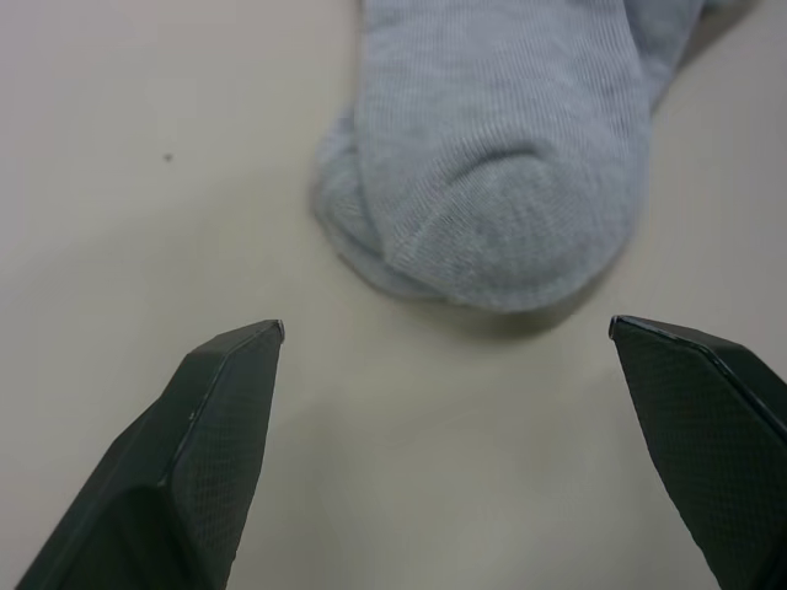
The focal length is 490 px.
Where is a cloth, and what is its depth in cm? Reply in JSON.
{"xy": [485, 160], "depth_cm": 9.8}
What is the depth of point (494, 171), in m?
0.097
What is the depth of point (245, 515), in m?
0.076
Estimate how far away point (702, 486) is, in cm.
7.2
